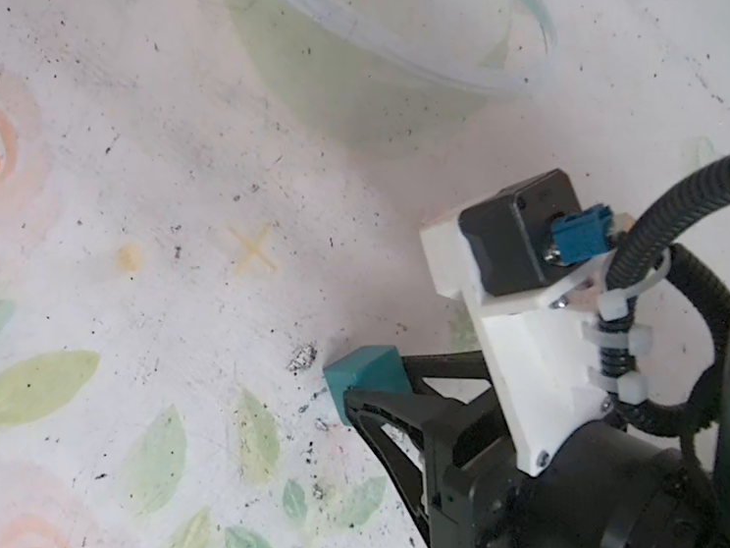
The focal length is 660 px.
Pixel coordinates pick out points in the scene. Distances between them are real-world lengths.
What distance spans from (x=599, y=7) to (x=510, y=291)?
12.88 inches

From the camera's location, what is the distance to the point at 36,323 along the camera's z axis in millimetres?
272

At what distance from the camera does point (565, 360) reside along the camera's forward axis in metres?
0.242

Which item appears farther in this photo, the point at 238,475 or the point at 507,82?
the point at 507,82

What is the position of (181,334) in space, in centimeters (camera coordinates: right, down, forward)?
(-9.1, 2.7, 30.9)

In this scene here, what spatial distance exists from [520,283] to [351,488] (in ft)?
0.553

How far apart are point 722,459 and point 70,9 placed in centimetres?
29.8

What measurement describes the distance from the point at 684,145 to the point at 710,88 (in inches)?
2.11

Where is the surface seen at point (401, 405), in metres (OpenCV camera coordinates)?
(0.013, 0.052, 0.287)

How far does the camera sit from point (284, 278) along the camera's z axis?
34.2 centimetres

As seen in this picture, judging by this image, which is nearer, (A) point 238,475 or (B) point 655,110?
(A) point 238,475

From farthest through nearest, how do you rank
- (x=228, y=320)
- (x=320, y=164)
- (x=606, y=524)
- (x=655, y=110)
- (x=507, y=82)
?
(x=655, y=110) > (x=507, y=82) > (x=320, y=164) > (x=228, y=320) > (x=606, y=524)

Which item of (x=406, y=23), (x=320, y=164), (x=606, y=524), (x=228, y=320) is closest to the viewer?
(x=606, y=524)

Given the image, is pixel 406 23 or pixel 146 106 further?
pixel 406 23

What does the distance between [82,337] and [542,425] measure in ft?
0.634

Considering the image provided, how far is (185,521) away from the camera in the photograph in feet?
0.992

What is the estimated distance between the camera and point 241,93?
0.338 meters

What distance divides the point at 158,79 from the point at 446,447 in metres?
0.207

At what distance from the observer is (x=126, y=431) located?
290mm

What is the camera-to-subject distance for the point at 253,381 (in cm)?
32.8

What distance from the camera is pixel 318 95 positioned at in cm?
36.4

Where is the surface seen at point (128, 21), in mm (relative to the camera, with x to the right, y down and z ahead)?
(-116, -114, 308)

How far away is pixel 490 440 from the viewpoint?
0.864 ft
